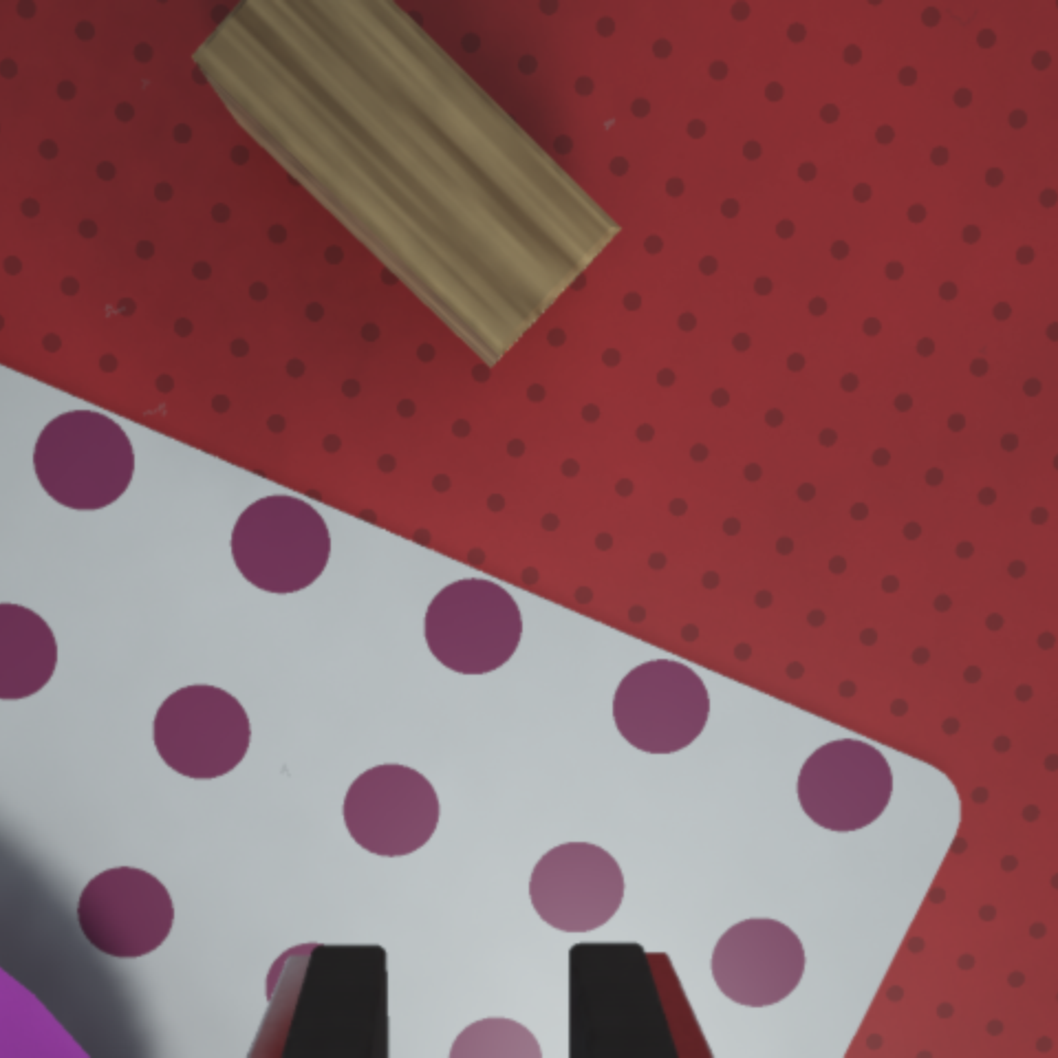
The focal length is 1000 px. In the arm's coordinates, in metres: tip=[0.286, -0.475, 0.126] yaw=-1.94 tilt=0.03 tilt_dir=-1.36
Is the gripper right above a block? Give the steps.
Block: at (408, 159)
Going straight down, the gripper lands at: (465, 767)
Gap right in the image ≈ -0.008 m
Gap up in the image ≈ 0.109 m
Image right, in the arm's axes = (cos(yaw), sin(yaw)) = (cos(-1.94), sin(-1.94)) = (-0.361, -0.933)
Image up, in the arm's axes = (-sin(yaw), cos(yaw)) = (0.933, -0.361)
Move = gap right × image right + gap up × image up = -0.008 × (-0.361, -0.933) + 0.109 × (0.933, -0.361) = (0.105, -0.032) m
Goal = tip + move = (0.286, -0.475) + (0.105, -0.032) = (0.391, -0.507) m
Length of the move = √(0.105² + (-0.032)²) = 0.110 m
Lined up (within 0.02 m)? 0.110 ≥ 0.02, so no
